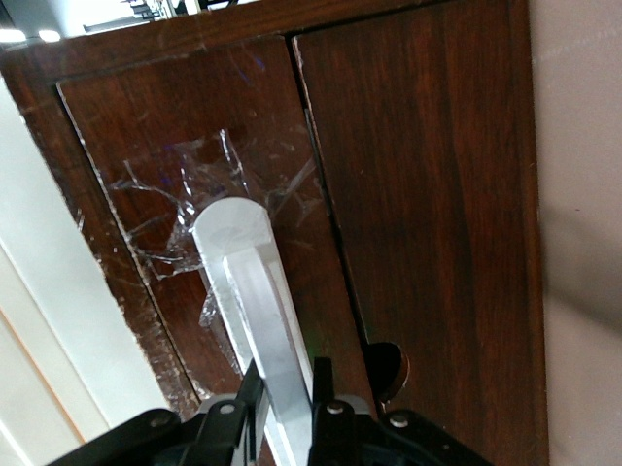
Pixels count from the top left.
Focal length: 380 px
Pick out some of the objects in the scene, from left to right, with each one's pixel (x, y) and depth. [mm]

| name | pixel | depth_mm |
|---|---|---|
| clear plastic tape | [193, 175] | 145 |
| dark brown wooden cabinet | [388, 147] | 166 |

